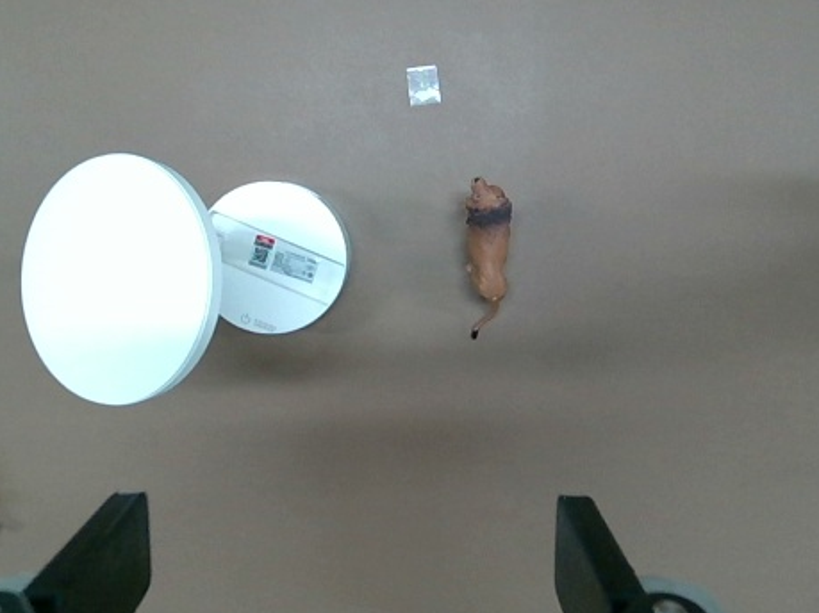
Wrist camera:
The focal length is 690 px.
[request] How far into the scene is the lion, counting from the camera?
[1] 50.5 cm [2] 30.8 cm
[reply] 1
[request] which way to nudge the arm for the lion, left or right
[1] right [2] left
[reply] 1
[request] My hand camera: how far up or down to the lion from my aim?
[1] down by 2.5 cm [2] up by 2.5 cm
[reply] 2
